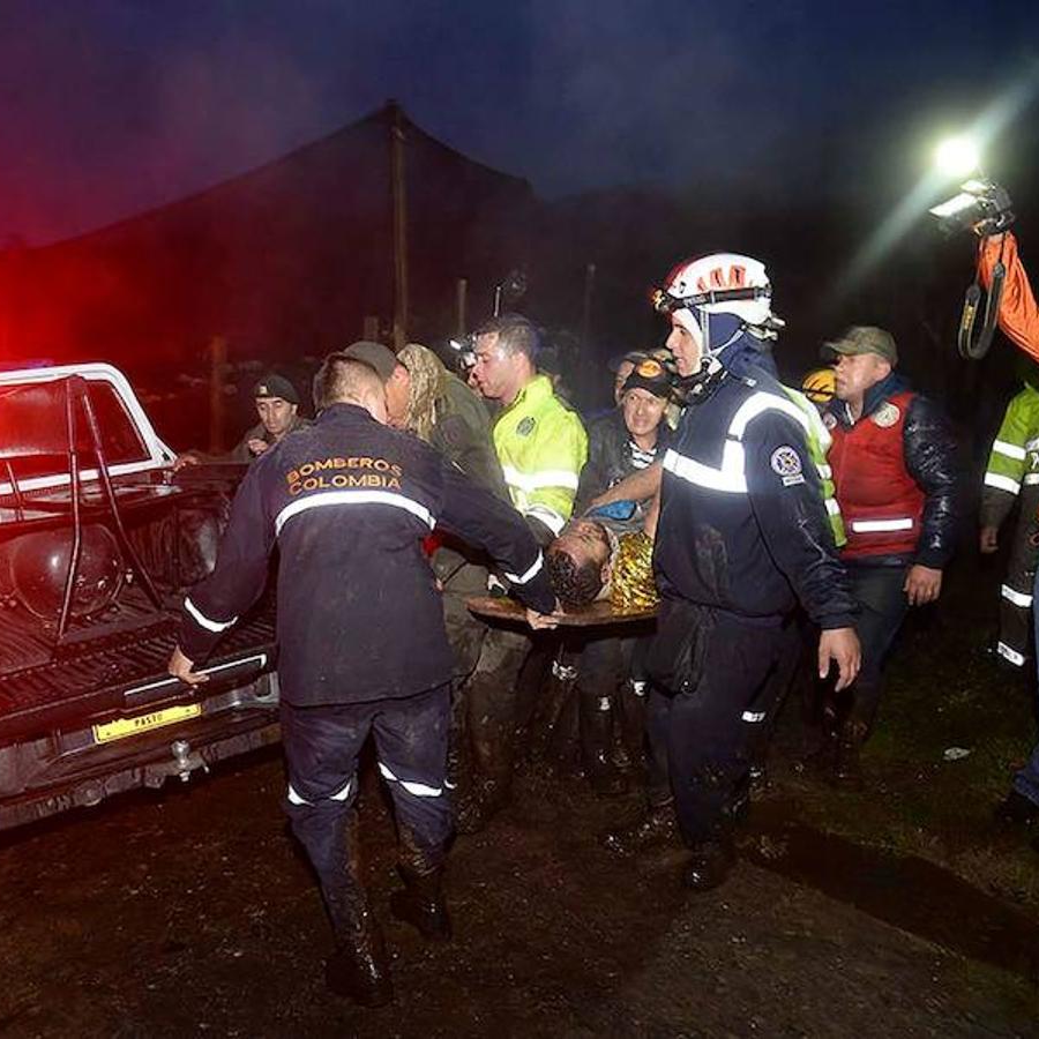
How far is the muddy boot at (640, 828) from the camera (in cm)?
383.8
